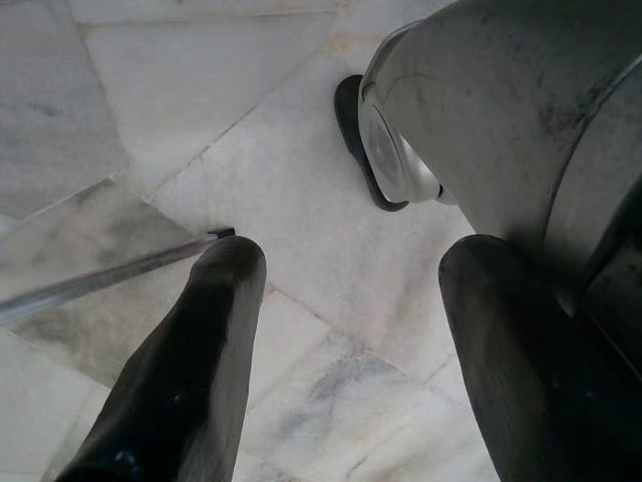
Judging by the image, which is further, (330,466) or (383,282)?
(330,466)

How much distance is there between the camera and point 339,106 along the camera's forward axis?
1.727ft

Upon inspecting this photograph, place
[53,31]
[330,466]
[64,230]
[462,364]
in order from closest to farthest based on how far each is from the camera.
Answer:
[462,364] < [53,31] < [64,230] < [330,466]

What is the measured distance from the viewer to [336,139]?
54.5 centimetres

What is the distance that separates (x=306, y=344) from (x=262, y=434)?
18.1cm

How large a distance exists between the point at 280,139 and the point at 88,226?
29.6cm

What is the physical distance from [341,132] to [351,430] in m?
0.48

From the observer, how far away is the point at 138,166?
0.54 m

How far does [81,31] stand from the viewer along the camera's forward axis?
1.623 ft

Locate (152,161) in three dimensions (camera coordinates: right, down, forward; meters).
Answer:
(-0.232, -0.113, 0.541)

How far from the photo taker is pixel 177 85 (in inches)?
20.34

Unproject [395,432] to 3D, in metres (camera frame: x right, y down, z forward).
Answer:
(0.120, 0.314, 0.675)

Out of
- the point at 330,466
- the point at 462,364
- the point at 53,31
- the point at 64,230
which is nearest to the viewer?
the point at 462,364

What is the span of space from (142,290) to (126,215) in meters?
0.11

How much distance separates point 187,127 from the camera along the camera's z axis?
0.53 meters

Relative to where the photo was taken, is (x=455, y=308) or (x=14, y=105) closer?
(x=455, y=308)

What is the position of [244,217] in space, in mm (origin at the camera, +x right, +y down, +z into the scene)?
(-113, -39, 568)

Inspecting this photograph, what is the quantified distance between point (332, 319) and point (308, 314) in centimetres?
3.8

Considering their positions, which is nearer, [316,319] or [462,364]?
[462,364]

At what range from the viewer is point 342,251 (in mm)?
588

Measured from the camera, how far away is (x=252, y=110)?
20.87 inches

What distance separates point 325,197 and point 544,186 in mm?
494

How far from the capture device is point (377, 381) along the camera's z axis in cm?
64.7
